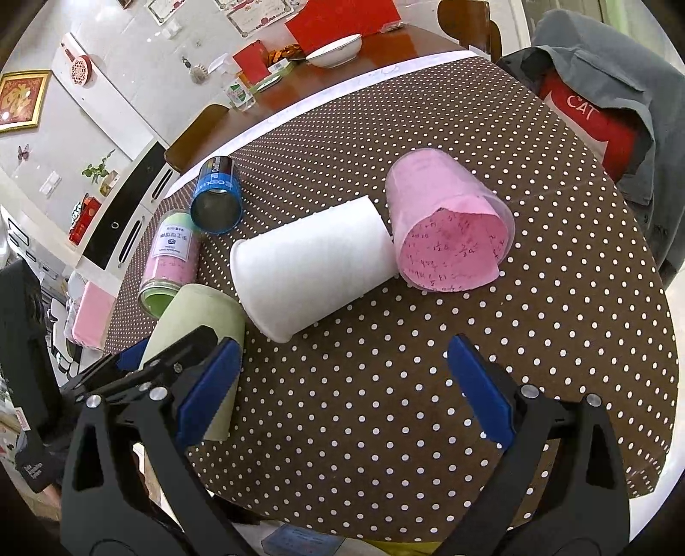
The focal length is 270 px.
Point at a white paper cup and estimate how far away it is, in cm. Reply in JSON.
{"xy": [300, 271], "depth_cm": 13.8}
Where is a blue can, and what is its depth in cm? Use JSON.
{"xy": [217, 199], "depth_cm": 28.3}
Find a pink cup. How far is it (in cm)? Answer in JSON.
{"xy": [453, 230], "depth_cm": 12.0}
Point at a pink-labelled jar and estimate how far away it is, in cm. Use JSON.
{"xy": [172, 259], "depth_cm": 24.2}
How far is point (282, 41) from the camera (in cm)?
85.6
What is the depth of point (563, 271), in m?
0.120
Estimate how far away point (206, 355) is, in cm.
13.8
